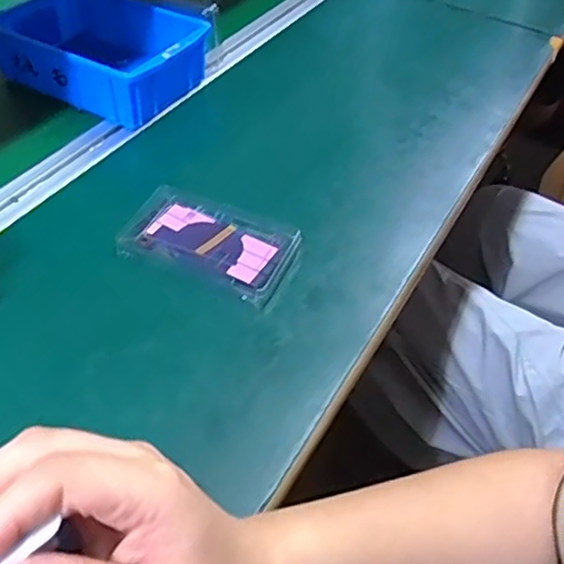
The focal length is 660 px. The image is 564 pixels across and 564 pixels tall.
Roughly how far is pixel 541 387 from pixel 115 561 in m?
0.527

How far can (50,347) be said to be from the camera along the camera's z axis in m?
0.450

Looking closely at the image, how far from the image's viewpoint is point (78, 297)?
18.58 inches

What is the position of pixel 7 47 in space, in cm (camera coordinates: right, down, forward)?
(-27.6, -23.6, 63.8)

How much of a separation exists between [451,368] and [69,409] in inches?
17.72

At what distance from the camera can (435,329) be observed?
748 mm

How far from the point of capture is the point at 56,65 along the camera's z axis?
0.626 metres

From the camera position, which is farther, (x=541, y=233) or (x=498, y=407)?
(x=541, y=233)

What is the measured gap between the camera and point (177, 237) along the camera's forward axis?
20.52 inches

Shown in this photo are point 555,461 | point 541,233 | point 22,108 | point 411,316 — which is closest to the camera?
point 555,461

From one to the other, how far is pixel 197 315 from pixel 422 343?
36.2cm

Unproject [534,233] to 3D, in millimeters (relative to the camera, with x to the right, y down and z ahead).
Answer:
(331, -66, 860)

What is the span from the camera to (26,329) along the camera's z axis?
45.5 centimetres

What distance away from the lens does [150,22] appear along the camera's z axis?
685 mm

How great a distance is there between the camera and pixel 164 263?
1.639 feet

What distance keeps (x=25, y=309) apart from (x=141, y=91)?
0.241 m

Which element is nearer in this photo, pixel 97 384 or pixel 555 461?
pixel 555 461

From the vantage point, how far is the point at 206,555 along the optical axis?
0.261m

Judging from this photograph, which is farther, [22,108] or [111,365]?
[22,108]

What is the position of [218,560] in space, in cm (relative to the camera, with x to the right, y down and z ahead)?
(-2.4, 10.5, 26.5)

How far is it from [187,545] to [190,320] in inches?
8.76

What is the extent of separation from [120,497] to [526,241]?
0.734m

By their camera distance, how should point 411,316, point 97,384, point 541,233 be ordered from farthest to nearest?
1. point 541,233
2. point 411,316
3. point 97,384
